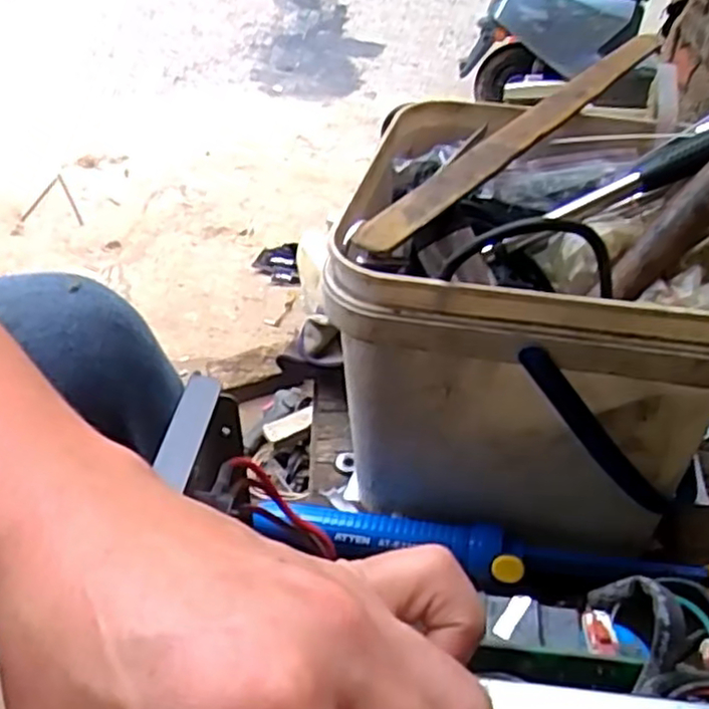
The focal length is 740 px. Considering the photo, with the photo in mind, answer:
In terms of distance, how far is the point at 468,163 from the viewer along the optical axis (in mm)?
385

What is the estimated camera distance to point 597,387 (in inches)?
13.32

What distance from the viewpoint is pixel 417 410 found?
15.07 inches

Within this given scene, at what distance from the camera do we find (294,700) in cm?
13.5

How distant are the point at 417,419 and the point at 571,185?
0.516 feet

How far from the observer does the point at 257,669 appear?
0.139 metres

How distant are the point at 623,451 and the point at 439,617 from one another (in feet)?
0.688

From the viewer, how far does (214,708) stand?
13.6 cm

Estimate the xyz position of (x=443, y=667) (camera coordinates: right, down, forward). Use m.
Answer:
(0.021, 0.073, 0.172)

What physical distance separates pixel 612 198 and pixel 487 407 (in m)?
0.130

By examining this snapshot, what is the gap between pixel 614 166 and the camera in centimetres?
41.8

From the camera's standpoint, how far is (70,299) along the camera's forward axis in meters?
0.315

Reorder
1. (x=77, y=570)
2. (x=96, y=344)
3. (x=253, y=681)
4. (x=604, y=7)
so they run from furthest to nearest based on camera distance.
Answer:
(x=604, y=7) > (x=96, y=344) > (x=77, y=570) > (x=253, y=681)

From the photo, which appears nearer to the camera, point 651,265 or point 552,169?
point 651,265

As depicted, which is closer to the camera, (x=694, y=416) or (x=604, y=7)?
(x=694, y=416)

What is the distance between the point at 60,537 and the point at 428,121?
1.171 feet

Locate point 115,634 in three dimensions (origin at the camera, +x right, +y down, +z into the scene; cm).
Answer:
(-4.7, 5.5, 14.6)

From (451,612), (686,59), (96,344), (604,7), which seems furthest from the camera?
(604,7)

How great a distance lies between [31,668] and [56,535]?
0.093ft

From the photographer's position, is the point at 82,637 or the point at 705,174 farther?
the point at 705,174

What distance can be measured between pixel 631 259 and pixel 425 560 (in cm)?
23.5

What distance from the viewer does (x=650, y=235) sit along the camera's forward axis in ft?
1.207

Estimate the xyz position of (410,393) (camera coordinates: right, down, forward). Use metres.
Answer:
(0.028, 0.020, 0.375)
